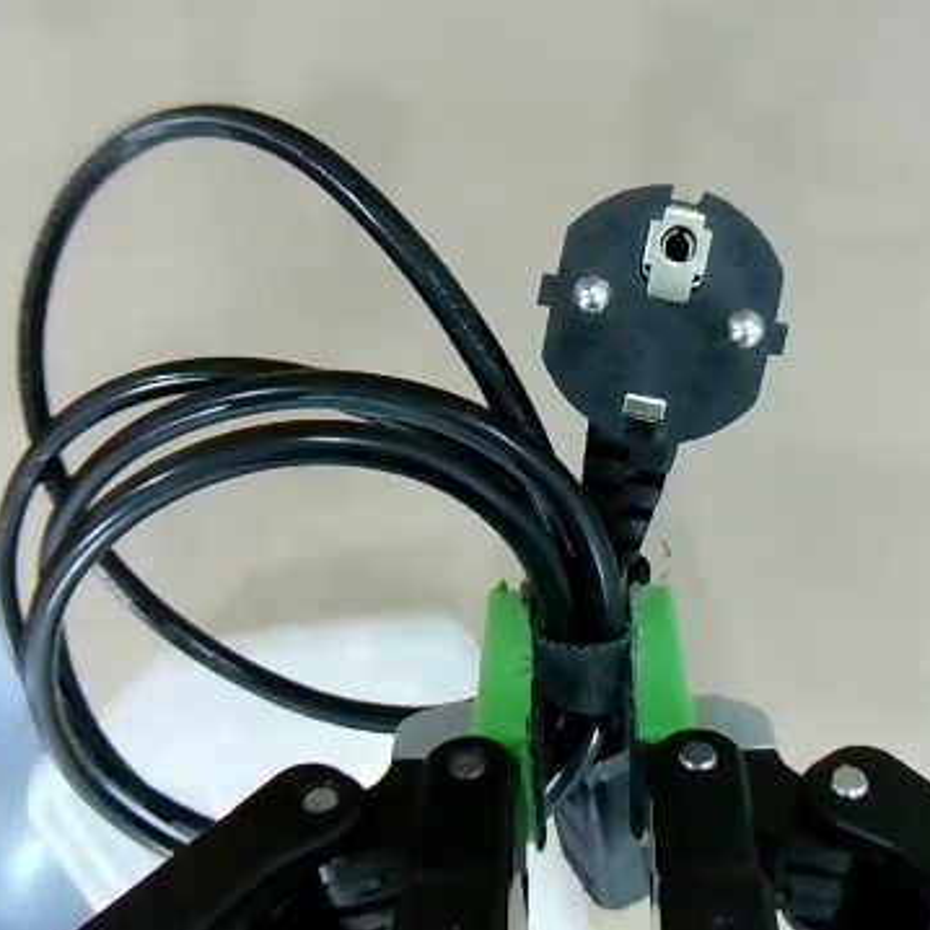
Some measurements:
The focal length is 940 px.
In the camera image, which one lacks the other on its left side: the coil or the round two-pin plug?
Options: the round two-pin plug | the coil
the coil
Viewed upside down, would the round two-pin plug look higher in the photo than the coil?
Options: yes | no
no
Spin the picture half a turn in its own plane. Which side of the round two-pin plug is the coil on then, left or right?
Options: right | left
right
